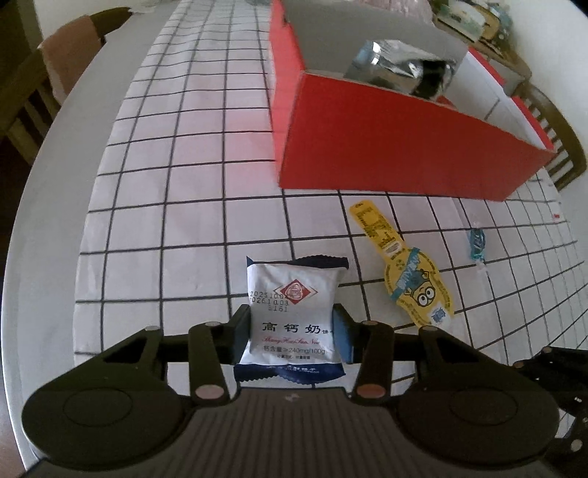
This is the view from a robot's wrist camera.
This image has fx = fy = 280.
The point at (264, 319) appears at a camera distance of 143mm.
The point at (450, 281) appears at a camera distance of 207mm.
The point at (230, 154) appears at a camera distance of 226mm.
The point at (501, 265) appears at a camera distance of 225mm.
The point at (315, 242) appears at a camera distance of 203mm.
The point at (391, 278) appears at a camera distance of 188mm.
